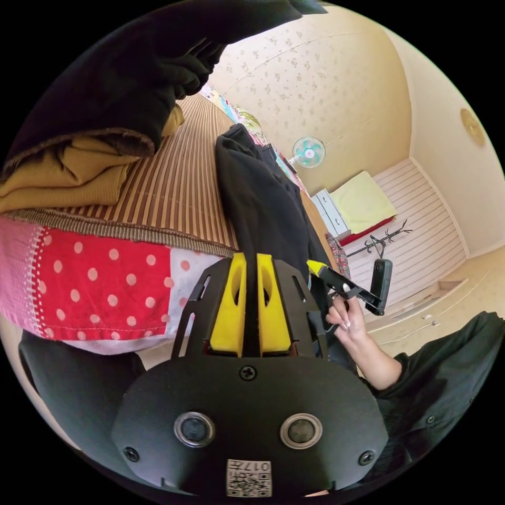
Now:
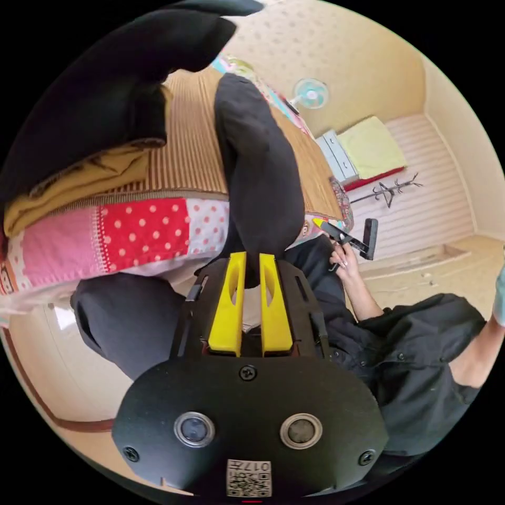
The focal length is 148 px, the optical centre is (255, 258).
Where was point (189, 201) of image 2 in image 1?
[175, 253]
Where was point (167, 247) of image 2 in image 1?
[131, 322]
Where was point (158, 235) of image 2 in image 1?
[117, 300]
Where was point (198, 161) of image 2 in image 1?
[197, 198]
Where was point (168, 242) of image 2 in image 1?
[133, 315]
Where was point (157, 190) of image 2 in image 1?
[128, 225]
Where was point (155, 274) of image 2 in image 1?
[114, 354]
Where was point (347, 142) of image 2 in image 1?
[339, 199]
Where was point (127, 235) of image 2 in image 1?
[68, 290]
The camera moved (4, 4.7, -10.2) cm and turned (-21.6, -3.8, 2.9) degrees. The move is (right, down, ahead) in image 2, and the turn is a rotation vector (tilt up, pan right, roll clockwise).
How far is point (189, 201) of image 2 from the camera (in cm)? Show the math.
Same point in image 1: (175, 253)
Lens distortion: too large to triangulate
Depth by eye ≈ 26.3 cm
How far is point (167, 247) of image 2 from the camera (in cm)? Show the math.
Same point in image 1: (131, 322)
Lens distortion: too large to triangulate
Depth by eye ≈ 25.0 cm
